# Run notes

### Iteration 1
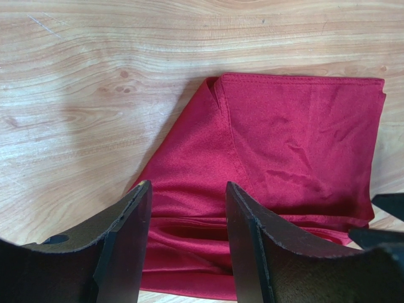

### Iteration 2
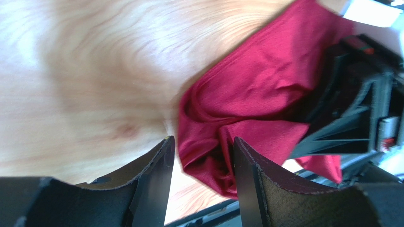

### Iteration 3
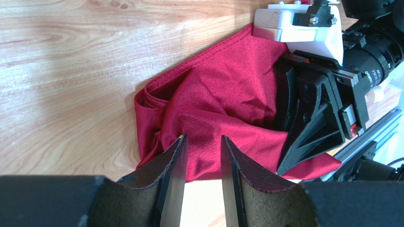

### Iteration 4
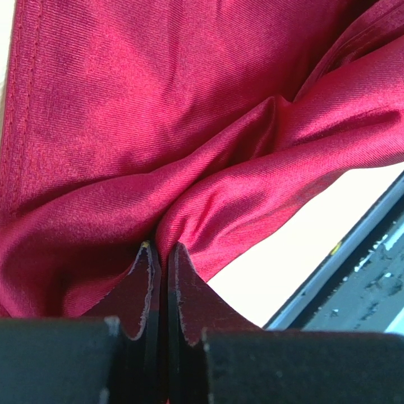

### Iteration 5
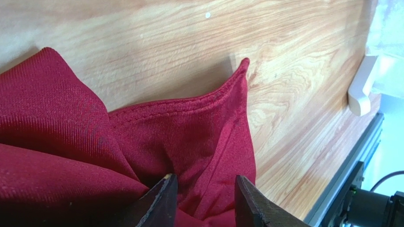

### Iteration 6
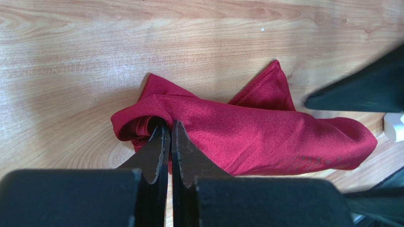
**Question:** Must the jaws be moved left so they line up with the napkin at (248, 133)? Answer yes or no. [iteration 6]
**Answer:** No

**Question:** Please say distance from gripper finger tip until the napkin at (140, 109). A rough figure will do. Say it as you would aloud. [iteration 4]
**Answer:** Six centimetres

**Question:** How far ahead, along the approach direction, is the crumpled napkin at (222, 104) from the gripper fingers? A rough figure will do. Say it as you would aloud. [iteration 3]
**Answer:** Five centimetres

